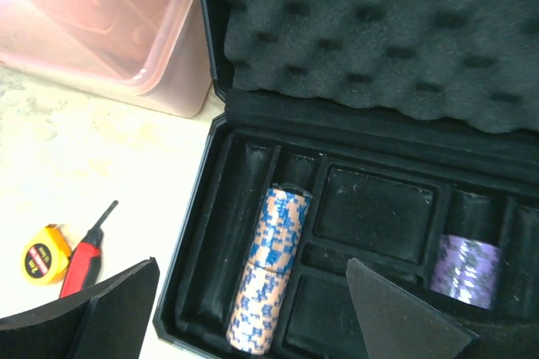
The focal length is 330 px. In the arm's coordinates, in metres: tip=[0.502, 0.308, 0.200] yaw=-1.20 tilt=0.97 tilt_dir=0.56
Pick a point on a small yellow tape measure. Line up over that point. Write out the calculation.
Small yellow tape measure: pixel (47, 250)
Where the gripper would land: (299, 256)
Error right in the image: about -0.287 m
Error up in the image: about 0.007 m
Image right, in the arm's axes = (cos(yaw), sin(yaw)) = (cos(-1.20), sin(-1.20)) = (0.362, -0.932)
Image up, in the arm's axes = (-sin(yaw), cos(yaw)) = (0.932, 0.362)
Move = error right * image right + error up * image up = -0.287 * (0.362, -0.932) + 0.007 * (0.932, 0.362) = (-0.097, 0.270) m
Target = tip + move = (0.502, 0.308) + (-0.097, 0.270) = (0.405, 0.578) m
Distance to move = sqrt((-0.097)^2 + 0.270^2) = 0.287 m
Lined up before the move (within 0.02 m)? 0.287 >= 0.02, so no
